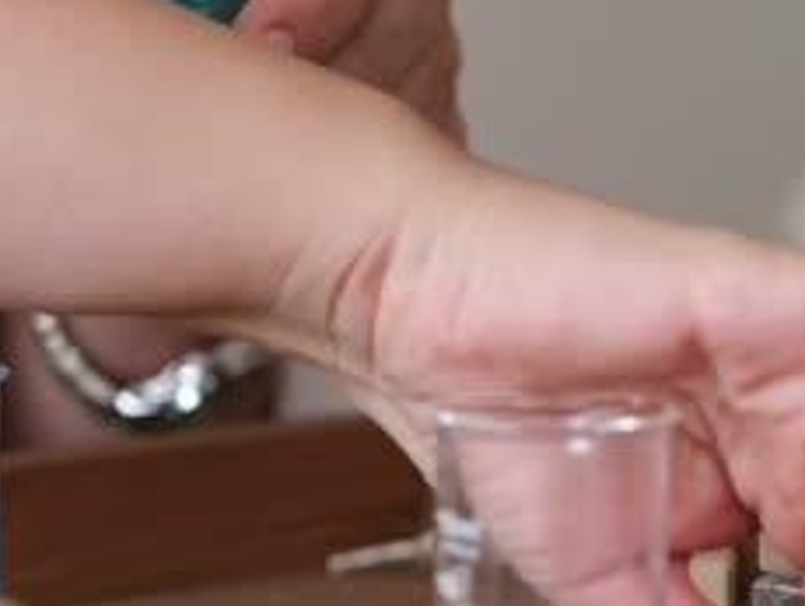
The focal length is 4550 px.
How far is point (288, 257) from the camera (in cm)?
83.2
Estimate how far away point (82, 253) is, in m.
0.84
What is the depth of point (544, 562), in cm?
80.2
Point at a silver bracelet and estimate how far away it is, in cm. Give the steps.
Position in the image: (148, 390)
Opposite edges: (47, 362), (267, 366)
Size in pixels = √((267 − 47)² + (366 − 362)²) = 220 px
Actual size ≈ 5.8 cm
Depth = focal length × actual size / size in pixels = 4550 × 5.8 / 220 = 120.0 cm
